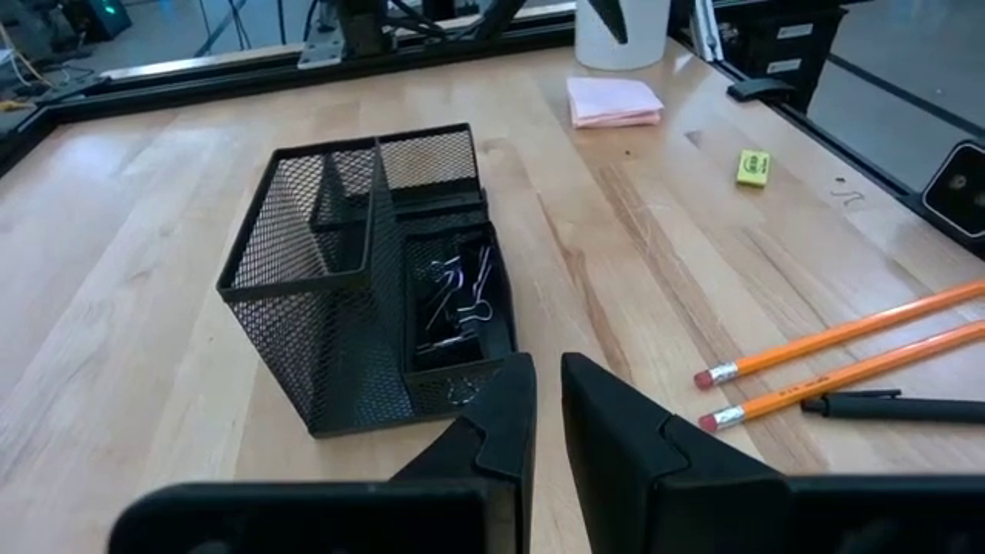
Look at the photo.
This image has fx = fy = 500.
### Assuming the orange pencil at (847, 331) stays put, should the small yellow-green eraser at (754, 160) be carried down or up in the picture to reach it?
Down.

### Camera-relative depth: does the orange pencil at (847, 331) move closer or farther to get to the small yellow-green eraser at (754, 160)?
Farther.

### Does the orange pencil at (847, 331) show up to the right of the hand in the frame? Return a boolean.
True

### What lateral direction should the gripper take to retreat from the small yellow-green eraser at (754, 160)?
Left.

